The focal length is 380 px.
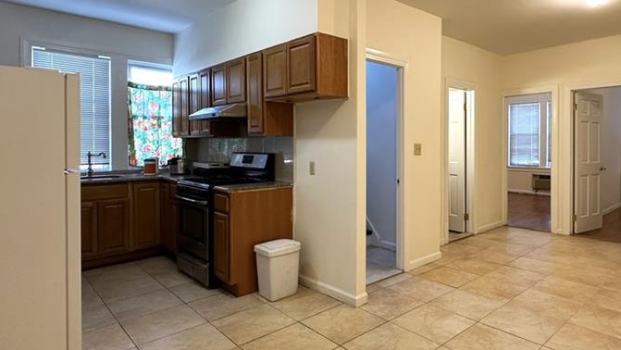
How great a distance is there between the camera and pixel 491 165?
5515mm

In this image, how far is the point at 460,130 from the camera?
5.30m

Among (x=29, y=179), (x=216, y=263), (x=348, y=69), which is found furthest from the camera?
(x=216, y=263)

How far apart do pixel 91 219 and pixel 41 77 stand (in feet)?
8.58

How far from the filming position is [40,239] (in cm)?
237

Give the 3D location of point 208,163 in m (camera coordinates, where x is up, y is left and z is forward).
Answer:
(0.17, 1.29, 5.31)

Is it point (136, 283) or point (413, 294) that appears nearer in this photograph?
point (413, 294)

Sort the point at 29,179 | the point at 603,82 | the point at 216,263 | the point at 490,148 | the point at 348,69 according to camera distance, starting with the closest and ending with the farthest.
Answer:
the point at 29,179 < the point at 348,69 < the point at 216,263 < the point at 603,82 < the point at 490,148

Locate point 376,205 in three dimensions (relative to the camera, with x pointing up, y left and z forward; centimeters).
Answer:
(-39, -89, 492)

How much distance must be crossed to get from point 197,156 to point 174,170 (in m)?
0.58

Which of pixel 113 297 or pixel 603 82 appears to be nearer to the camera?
pixel 113 297

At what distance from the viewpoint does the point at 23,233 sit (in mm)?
2331

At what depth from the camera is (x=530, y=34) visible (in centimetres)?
452

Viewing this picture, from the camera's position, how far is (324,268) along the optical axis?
3526 mm

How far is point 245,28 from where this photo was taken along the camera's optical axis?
3930 mm

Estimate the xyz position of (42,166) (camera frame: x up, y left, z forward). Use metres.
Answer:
(0.06, 1.44, 2.36)

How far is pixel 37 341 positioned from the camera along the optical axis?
241 cm

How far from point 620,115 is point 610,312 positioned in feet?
22.1

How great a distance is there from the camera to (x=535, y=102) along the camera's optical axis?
8533 mm

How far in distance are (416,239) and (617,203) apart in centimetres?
619

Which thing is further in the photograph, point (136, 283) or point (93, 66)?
point (93, 66)

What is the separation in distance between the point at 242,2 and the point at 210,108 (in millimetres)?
1168

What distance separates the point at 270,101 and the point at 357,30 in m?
1.08
